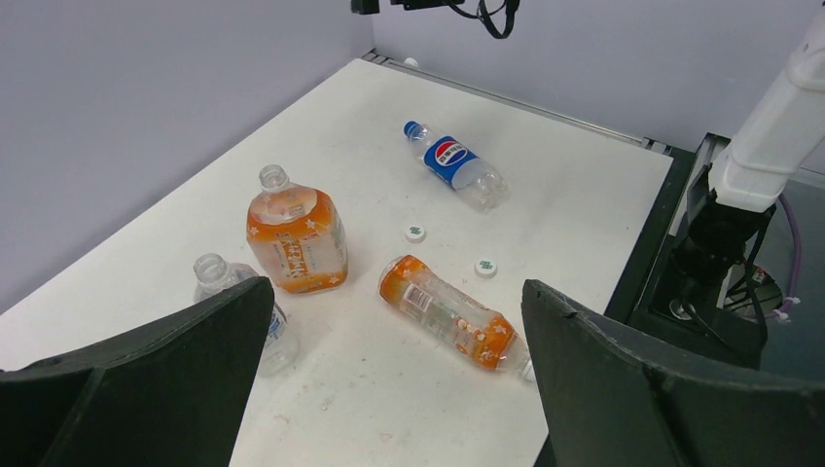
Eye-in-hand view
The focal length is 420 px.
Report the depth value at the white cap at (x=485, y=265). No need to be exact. 594 millimetres
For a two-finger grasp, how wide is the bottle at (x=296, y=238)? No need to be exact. 110 millimetres
